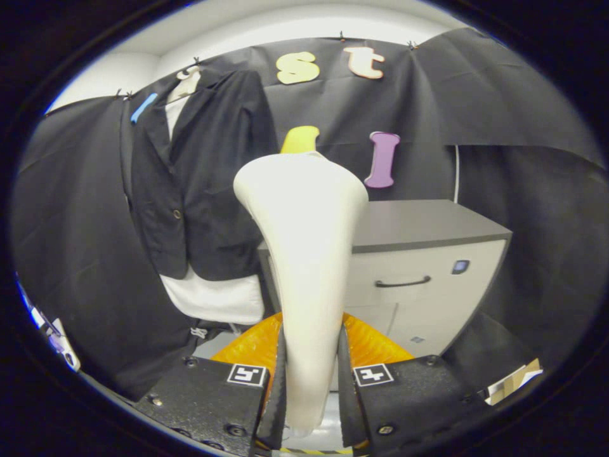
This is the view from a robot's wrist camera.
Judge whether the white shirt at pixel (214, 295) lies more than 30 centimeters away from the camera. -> yes
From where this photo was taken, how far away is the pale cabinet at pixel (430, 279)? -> 32.9 centimeters.
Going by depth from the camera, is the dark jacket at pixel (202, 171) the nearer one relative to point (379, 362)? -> no
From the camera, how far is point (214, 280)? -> About 46.6 centimeters from the camera.
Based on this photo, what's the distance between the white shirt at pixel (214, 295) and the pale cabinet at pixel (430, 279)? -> Approximately 52.0 centimeters.
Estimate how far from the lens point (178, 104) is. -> 35.1 centimeters, roughly.
